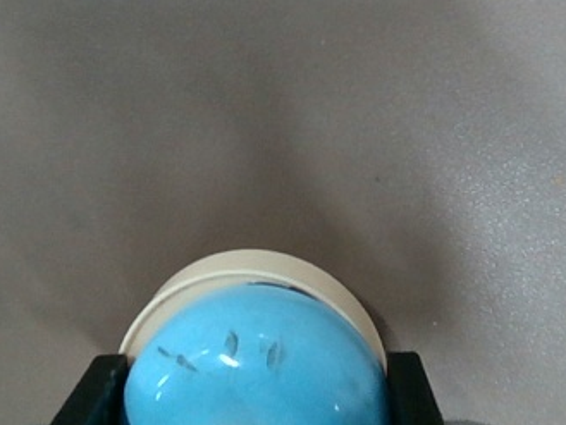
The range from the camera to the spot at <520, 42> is 15.5 centimetres.
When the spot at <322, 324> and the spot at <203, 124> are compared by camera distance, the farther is the spot at <203, 124>.
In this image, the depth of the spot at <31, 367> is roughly 18.5 centimetres.
